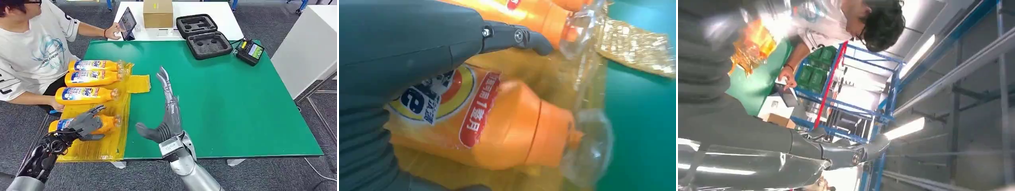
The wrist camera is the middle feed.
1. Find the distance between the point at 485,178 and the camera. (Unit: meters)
0.150 m
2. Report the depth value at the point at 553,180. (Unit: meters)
0.153 m
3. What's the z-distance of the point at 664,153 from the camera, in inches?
6.8 in
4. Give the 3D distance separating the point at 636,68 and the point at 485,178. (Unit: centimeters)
23.5 cm
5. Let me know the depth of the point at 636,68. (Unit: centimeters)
22.8 cm
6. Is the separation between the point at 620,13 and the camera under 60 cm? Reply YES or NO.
YES
